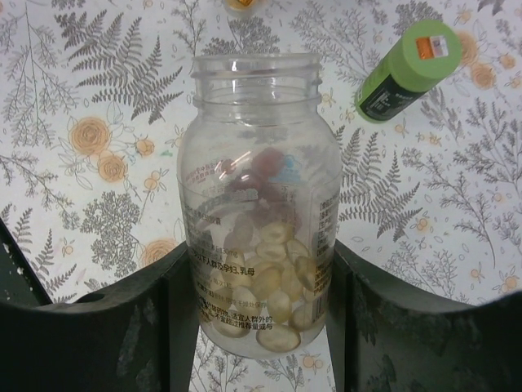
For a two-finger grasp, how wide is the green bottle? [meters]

Approx. 0.047 m

